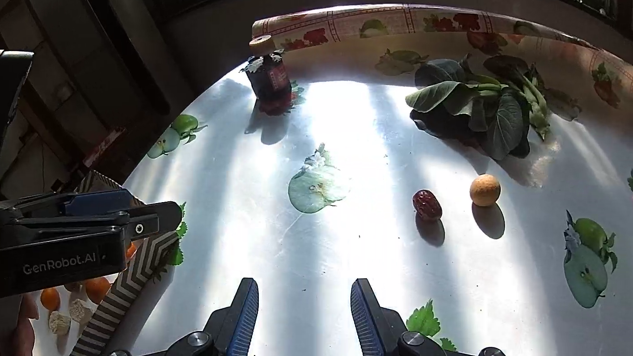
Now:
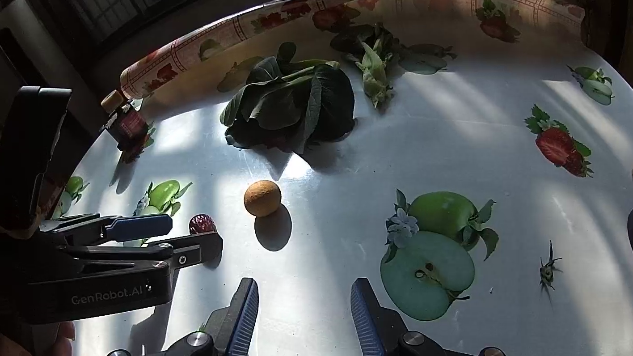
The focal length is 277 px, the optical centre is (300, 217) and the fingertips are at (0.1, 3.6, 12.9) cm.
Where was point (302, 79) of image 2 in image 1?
[489, 93]
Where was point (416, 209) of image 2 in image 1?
[578, 228]
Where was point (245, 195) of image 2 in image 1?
[473, 184]
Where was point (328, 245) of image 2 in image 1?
[531, 242]
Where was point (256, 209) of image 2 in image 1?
[480, 199]
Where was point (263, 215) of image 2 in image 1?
[482, 206]
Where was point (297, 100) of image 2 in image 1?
[485, 111]
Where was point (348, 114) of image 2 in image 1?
[526, 138]
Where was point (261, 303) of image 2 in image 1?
[488, 282]
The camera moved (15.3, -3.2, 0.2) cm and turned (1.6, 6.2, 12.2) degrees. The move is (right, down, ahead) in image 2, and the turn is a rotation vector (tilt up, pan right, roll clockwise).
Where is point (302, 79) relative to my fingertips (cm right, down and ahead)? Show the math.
In image 1: (489, 93)
Lens distortion: too large to triangulate
Depth by eye ≈ 26.0 cm
Right of the camera ≈ 0.3 cm
Down from the camera ≈ -14.1 cm
From the fingertips = (right, down, depth) - fingertips = (0.3, -14.1, 26.0) - (0.1, 3.6, 12.9) = (0.2, -17.7, 13.1) cm
Between the fingers? no
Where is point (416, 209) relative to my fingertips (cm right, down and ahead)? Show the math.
In image 1: (578, 228)
Lens distortion: too large to triangulate
Depth by eye ≈ 17.8 cm
Right of the camera ≈ 8.0 cm
Down from the camera ≈ -0.5 cm
From the fingertips = (right, down, depth) - fingertips = (8.0, -0.5, 17.8) - (0.1, 3.6, 12.9) = (7.9, -4.1, 4.9) cm
Between the fingers? no
